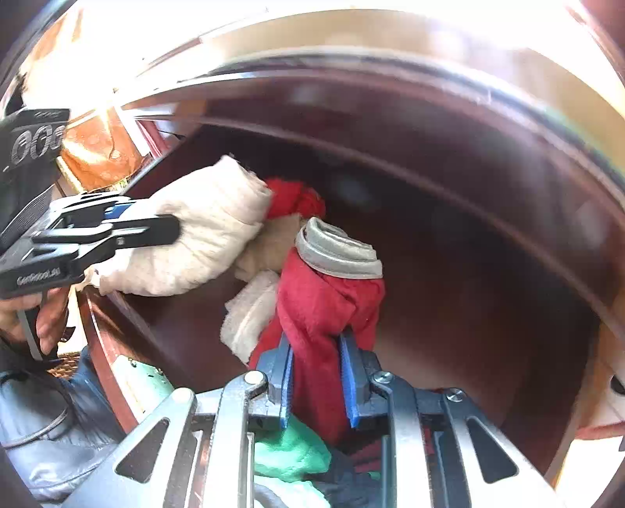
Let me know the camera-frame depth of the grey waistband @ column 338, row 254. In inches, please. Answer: 4
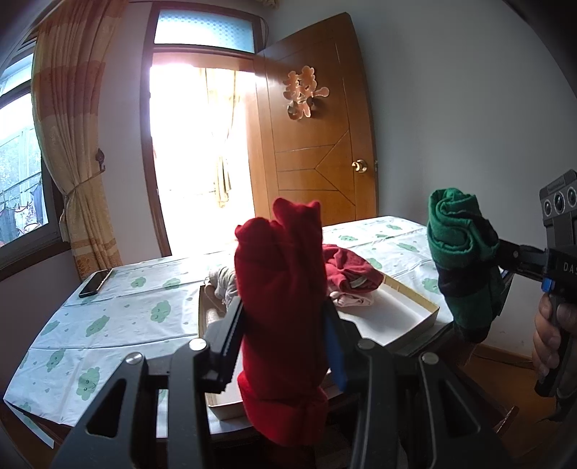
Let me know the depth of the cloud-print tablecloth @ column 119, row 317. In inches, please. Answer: 14
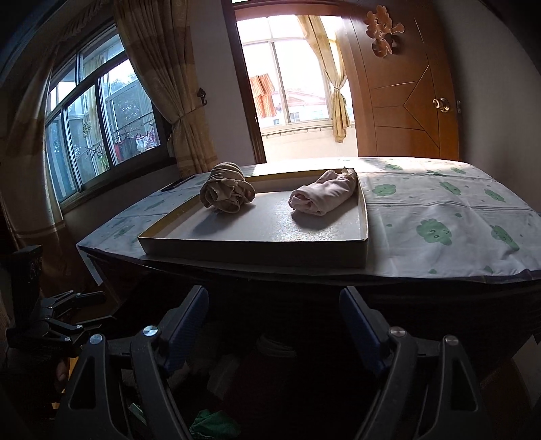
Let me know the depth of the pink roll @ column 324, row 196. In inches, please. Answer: 10
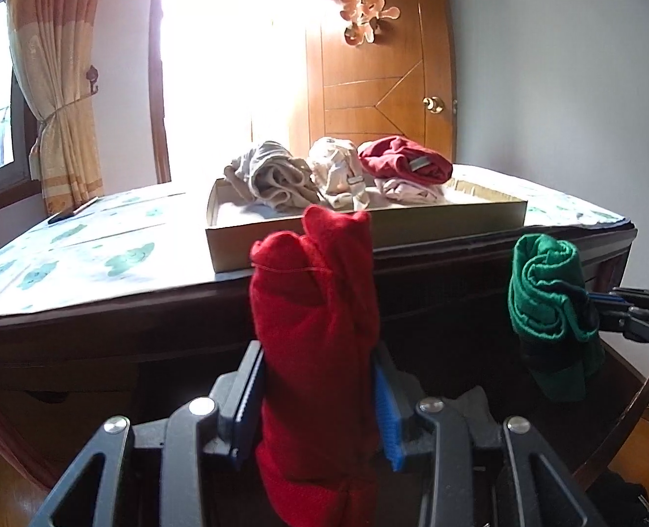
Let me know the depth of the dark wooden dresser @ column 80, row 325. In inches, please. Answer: 7
